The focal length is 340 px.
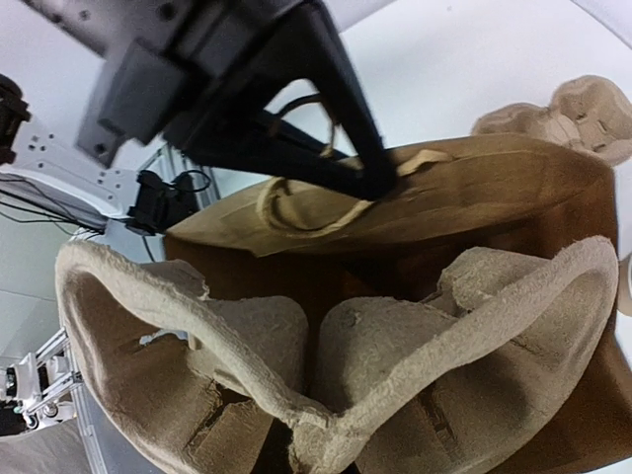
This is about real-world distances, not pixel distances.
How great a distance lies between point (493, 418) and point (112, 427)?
0.76 m

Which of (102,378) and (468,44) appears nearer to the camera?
(102,378)

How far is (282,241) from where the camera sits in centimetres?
17.9

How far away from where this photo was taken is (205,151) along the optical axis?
0.11 m

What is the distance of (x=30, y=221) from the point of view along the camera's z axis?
60.7cm

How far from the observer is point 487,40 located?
1.345ft

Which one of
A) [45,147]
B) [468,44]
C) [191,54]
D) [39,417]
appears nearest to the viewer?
[191,54]

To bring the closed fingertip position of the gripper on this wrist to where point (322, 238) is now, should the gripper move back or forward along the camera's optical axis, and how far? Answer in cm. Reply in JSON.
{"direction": "forward", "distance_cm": 8.2}

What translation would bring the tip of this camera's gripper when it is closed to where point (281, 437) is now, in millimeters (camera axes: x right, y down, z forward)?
(-6, -6, -24)

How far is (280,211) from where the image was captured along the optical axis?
0.521 ft

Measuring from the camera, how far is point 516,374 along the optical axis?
77 millimetres

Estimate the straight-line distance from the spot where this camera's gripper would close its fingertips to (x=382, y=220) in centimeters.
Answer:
9.8

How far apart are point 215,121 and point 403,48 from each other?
0.49 m

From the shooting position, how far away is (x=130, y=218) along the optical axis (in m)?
0.44

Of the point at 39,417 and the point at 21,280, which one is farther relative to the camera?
the point at 39,417

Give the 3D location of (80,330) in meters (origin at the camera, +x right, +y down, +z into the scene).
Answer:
(-0.062, 0.025, 0.075)

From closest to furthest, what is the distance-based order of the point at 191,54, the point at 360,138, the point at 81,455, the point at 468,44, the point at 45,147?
the point at 191,54, the point at 360,138, the point at 45,147, the point at 468,44, the point at 81,455

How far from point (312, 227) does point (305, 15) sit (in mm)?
105

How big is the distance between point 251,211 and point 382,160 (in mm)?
68

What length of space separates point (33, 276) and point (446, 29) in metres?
1.15

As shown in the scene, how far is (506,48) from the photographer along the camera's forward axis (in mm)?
394

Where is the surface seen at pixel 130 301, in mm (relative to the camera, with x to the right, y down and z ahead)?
(-37, 13, 63)

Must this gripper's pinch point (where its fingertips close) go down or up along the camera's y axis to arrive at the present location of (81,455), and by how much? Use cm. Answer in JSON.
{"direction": "down", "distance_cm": 54.8}

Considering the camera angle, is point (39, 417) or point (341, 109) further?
point (39, 417)

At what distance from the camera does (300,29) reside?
0.08m

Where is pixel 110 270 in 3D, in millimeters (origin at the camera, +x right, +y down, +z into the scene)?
(-41, 7, 61)

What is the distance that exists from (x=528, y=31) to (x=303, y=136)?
19.89 inches
